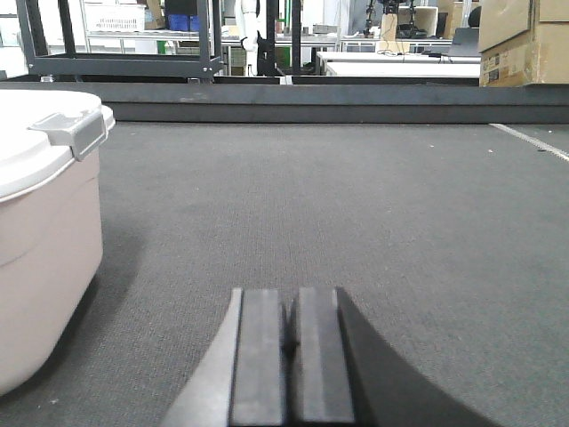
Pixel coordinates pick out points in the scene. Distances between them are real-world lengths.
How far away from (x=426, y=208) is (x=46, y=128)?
0.433 m

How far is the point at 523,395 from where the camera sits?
28.0 cm

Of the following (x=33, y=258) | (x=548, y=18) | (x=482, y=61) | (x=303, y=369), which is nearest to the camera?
(x=303, y=369)

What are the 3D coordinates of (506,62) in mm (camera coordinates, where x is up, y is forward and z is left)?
(329, 1085, -541)

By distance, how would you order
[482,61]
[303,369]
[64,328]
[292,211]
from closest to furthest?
[303,369] < [64,328] < [292,211] < [482,61]

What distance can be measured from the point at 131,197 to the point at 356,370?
555 millimetres

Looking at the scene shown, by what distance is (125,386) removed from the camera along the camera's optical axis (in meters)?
0.285

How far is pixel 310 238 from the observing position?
1.569ft

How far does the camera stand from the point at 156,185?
2.071 ft

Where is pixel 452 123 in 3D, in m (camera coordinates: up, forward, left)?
(0.170, 1.008, -0.384)

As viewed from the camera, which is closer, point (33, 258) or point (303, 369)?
point (303, 369)

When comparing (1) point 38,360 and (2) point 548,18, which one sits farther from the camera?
(2) point 548,18

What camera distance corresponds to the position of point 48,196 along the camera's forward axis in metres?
0.268

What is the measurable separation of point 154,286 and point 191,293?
0.118ft

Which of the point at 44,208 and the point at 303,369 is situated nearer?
the point at 303,369

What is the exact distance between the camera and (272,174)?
676 millimetres

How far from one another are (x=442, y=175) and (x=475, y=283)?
29.8 cm

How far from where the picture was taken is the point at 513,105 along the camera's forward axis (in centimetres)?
99.7

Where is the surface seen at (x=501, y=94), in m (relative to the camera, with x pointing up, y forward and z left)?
(0.229, 0.988, -0.484)

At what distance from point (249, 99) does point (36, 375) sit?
0.766m

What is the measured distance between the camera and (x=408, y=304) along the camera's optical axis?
36.8 cm

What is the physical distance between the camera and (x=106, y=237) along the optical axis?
48.1cm

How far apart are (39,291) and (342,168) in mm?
505
